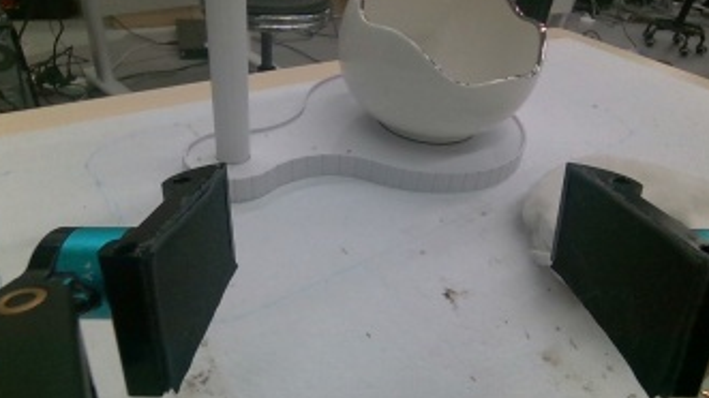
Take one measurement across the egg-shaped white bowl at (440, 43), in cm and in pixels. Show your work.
Physical size ≈ 12.3 cm
Opposite edges: (347, 9), (525, 98)
Size in the image = √((525 - 347)² + (98 - 9)²) = 199 px
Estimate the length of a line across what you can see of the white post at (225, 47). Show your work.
Physical size ≈ 1.9 cm
Opposite edges: (208, 48), (246, 47)
Size in the image = √((246 - 208)² + (48 - 47)²) = 38 px
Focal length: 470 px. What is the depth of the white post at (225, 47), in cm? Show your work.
Depth = focal length · physical size / size in the image = 470 · 1.9 / 38 = 23.5 cm
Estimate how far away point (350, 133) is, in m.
0.319
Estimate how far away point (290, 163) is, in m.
0.285
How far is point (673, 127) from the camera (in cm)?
42.2
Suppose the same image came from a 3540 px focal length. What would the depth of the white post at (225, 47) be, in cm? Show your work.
Depth = focal length · physical size / size in the image = 3540 · 1.9 / 38 = 177.0 cm
